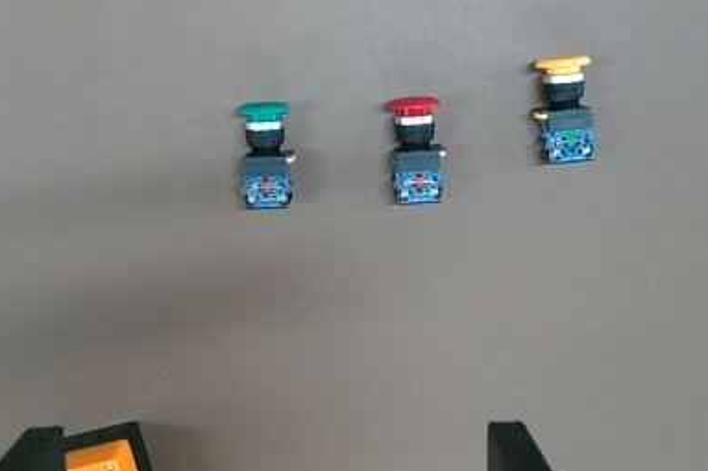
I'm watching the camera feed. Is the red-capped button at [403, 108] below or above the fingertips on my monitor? above
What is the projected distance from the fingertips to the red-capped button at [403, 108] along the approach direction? 0.364 m
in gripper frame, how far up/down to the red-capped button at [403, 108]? up by 0.068 m
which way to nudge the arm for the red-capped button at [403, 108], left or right right
